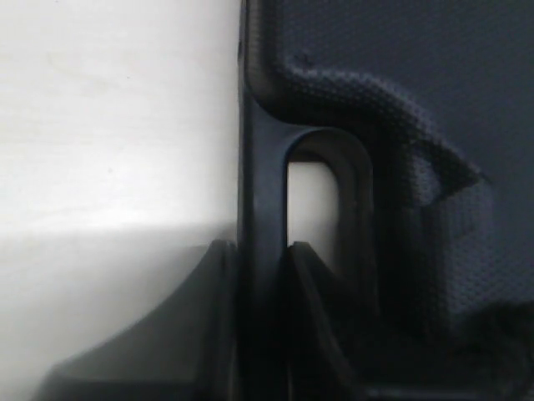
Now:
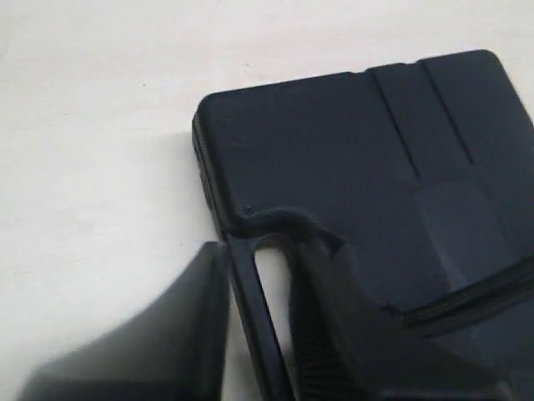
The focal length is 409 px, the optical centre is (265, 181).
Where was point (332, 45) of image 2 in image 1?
out of view
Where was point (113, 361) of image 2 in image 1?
on the gripper
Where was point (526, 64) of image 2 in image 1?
out of view
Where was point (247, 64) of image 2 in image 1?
out of view
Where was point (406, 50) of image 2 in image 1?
out of view
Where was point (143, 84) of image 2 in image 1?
out of view
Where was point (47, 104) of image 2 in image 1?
out of view
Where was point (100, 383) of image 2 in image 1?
on the gripper
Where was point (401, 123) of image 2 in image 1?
out of view
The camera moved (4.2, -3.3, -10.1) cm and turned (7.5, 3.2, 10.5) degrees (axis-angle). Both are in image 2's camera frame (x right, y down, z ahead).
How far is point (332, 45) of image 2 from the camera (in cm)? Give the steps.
Match in image 1: out of view, so can't triangulate
Depth by eye: about 33.9 cm
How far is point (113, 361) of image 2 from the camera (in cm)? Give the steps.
Match in image 1: it moves with the camera, so can't triangulate
Depth by eye: about 6.0 cm
